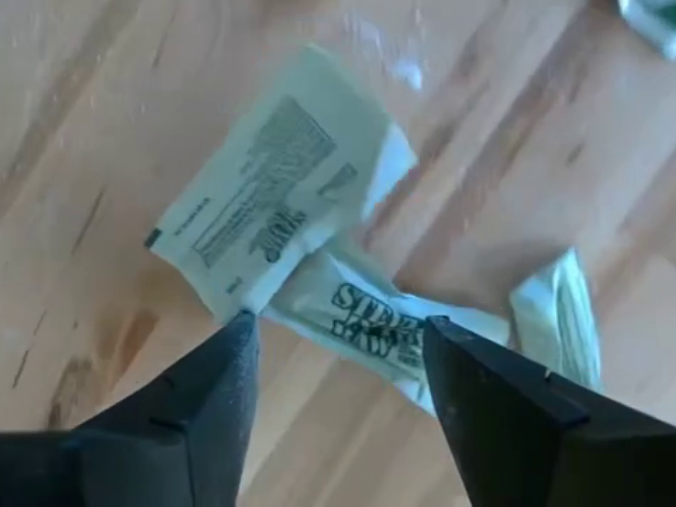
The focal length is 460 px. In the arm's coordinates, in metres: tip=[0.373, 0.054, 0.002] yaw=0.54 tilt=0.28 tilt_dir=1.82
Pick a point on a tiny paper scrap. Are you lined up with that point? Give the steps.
Tiny paper scrap: at (551, 300)
Where the gripper would land: (340, 324)
Error right in the picture ≈ 0.056 m
Error up in the picture ≈ 0.006 m
Picture right, in the arm's axes = (cos(yaw), sin(yaw)) = (cos(0.54), sin(0.54)) = (0.858, 0.514)
Picture up, in the arm's axes = (-sin(yaw), cos(yaw)) = (-0.514, 0.858)
Move = error right × picture right + error up × picture up = 0.056 × (0.858, 0.514) + 0.006 × (-0.514, 0.858) = (0.045, 0.034) m
Goal = tip + move = (0.373, 0.054) + (0.045, 0.034) = (0.418, 0.088) m
Distance to move = √(0.045² + 0.034²) = 0.056 m
Lined up (within 0.02 m)? 0.056 ≥ 0.02, so no
